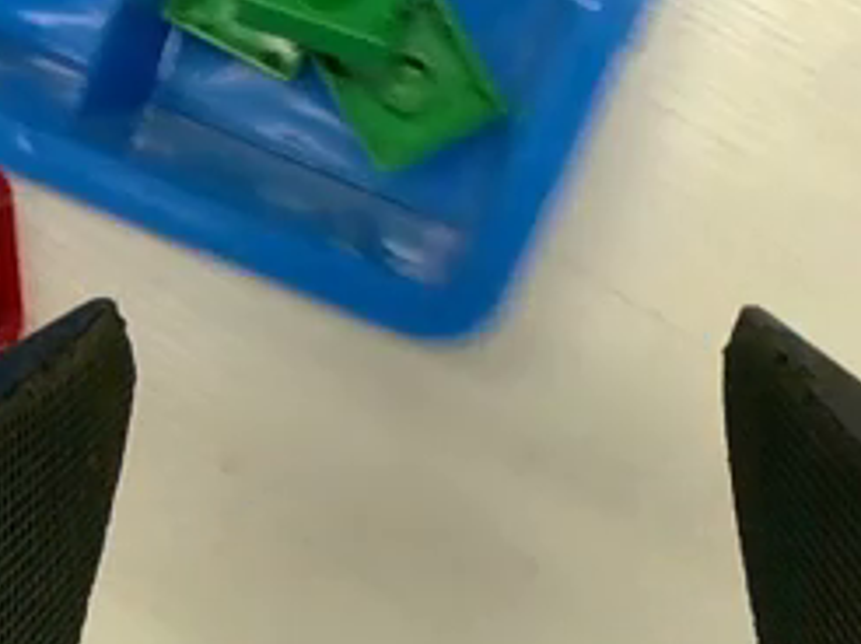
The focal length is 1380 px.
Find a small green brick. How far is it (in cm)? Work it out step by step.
Location: (428, 96)
Opposite edges: (348, 122), (471, 48)
Apparent span = sqrt((471 - 348)^2 + (122 - 48)^2) = 144 px
Real span: about 3.2 cm
Depth = focal length * real span / apparent span = 1380 * 3.2 / 144 = 30.7 cm
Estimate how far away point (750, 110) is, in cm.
33.1
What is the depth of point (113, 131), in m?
0.274
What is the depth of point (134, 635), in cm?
34.7
